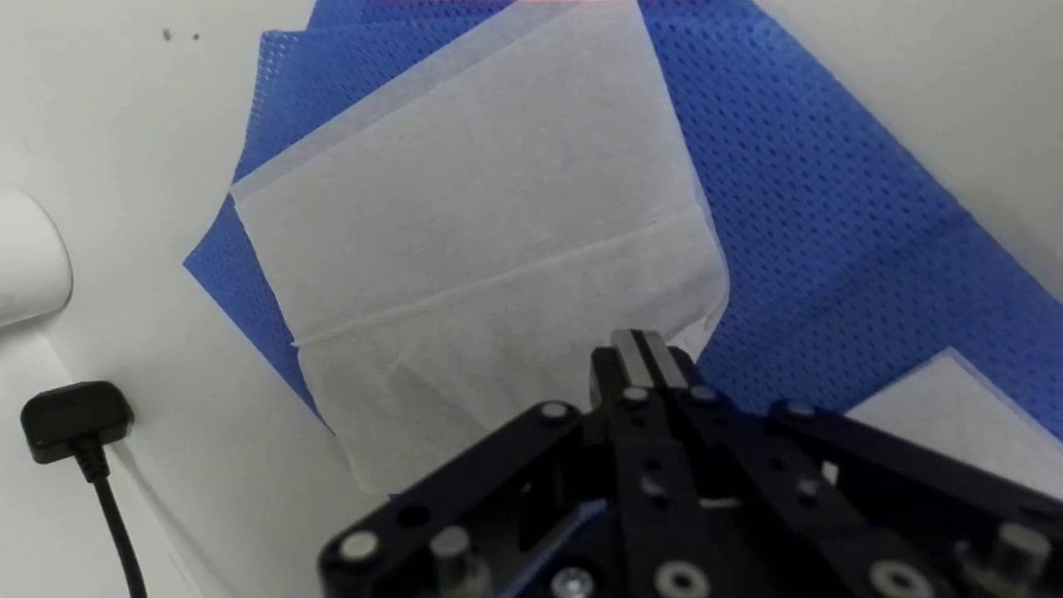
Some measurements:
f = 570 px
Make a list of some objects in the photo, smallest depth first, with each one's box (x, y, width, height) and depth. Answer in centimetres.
1. white paper sheet: [847, 349, 216, 150]; 15.0 cm
2. blue perforated cloth: [186, 0, 877, 436]; 15.4 cm
3. white paper sheet: [238, 0, 489, 491]; 20.9 cm
4. black plug with cable: [21, 381, 126, 217]; 34.1 cm

